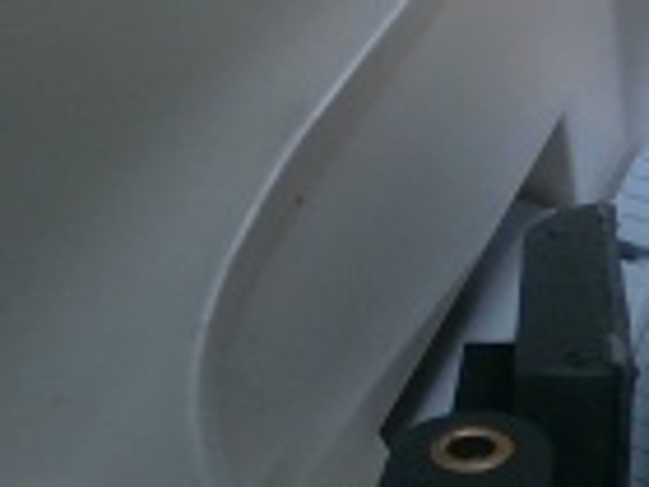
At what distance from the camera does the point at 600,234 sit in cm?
9.0

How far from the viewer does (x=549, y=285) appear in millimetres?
82

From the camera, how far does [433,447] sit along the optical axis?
0.225 feet

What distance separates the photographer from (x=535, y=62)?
0.291 ft

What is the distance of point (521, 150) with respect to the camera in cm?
9.2

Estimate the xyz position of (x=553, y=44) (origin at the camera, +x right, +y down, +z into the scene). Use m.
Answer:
(0.021, -0.018, 0.090)

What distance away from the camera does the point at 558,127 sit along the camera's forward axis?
0.320ft

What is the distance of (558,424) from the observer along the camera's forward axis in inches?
2.81

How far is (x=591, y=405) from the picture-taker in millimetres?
70

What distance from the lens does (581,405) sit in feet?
0.232
